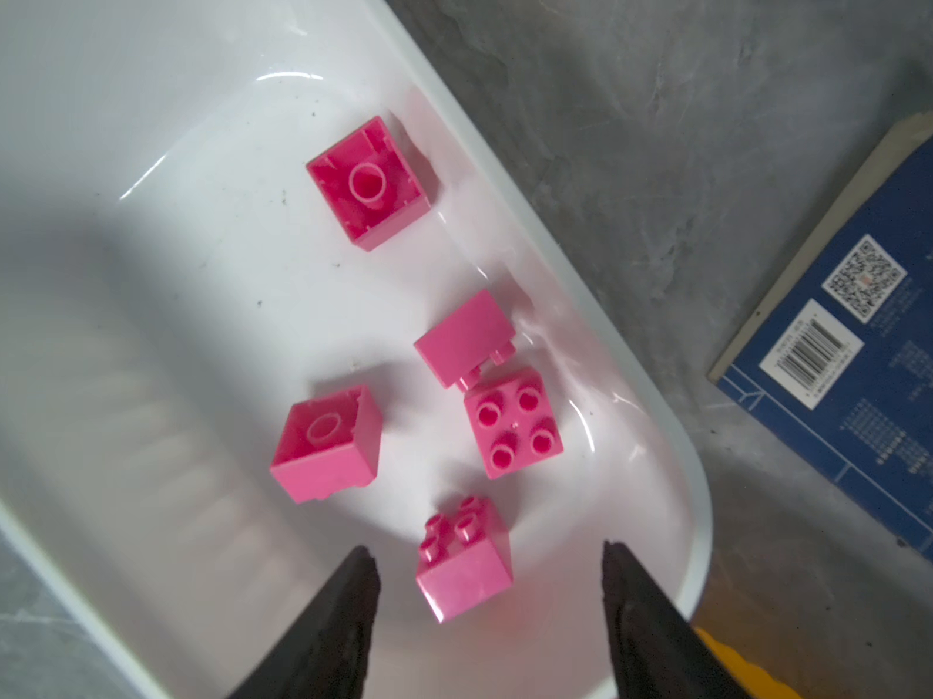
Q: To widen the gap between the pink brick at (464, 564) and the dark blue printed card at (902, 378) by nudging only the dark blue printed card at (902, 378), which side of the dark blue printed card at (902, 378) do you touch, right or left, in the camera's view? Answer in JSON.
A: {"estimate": "left"}
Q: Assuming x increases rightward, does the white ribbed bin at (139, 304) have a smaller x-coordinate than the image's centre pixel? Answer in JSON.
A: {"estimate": "yes"}
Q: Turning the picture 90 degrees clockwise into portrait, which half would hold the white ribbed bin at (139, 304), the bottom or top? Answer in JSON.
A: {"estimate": "top"}
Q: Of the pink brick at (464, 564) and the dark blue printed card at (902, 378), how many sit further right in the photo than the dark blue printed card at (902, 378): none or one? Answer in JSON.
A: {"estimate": "none"}
